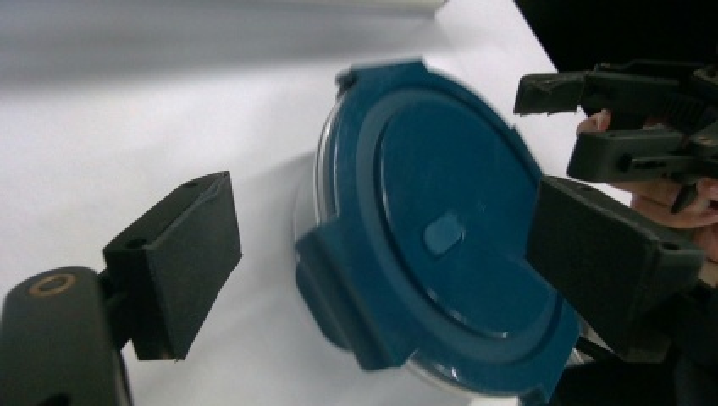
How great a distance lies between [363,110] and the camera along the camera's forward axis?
0.467ft

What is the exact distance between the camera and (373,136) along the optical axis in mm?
140

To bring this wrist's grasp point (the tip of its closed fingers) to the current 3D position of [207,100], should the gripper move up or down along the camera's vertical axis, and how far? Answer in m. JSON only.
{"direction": "up", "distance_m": 0.047}

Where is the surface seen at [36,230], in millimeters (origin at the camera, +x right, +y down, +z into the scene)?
(-111, 10, 126)

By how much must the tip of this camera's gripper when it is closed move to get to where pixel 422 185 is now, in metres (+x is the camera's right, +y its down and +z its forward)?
(0.020, -0.002, 0.035)

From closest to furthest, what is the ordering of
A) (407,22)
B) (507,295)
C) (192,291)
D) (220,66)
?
(192,291) → (507,295) → (220,66) → (407,22)

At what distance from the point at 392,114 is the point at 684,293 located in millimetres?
109

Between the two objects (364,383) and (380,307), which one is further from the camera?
(364,383)

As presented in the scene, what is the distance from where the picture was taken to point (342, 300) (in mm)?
116

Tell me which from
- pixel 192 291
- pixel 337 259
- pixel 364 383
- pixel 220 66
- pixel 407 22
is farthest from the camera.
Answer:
pixel 407 22

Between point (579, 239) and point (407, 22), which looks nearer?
point (579, 239)

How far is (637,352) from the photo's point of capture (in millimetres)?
73

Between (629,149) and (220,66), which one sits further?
(220,66)

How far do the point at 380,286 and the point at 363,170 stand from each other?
4.1cm

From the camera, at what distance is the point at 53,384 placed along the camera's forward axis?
1.79 inches

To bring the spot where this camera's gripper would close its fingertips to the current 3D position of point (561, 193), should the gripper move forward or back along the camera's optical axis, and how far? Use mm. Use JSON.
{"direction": "back", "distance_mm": 17}

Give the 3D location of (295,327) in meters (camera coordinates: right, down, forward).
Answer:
(-0.029, 0.056, 0.165)

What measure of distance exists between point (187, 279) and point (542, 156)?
0.38 m

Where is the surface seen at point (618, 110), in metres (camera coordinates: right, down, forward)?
(0.156, -0.056, 0.219)

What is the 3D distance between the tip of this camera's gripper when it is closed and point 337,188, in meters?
0.02

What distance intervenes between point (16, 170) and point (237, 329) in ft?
0.32

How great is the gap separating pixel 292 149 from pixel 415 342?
125 millimetres

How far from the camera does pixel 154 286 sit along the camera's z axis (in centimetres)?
6.6

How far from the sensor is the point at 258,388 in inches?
5.78

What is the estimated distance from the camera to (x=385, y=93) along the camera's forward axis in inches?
6.07

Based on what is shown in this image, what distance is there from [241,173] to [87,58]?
80 millimetres

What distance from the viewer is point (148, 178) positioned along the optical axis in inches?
6.04
